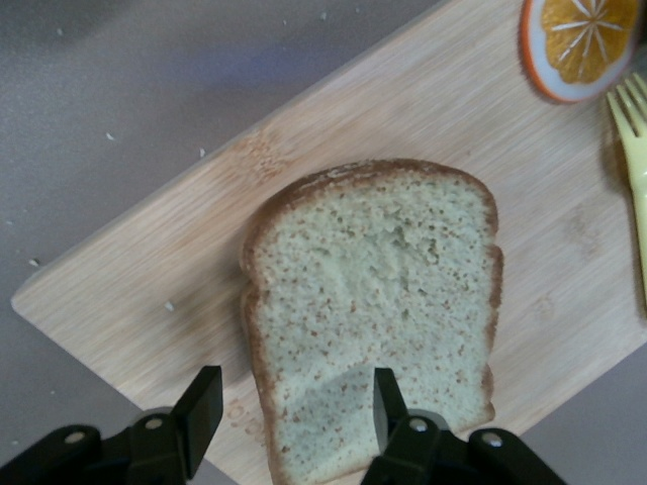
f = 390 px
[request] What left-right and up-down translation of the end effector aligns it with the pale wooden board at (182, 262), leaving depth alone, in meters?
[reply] 0.041 meters to the left, 0.055 meters up
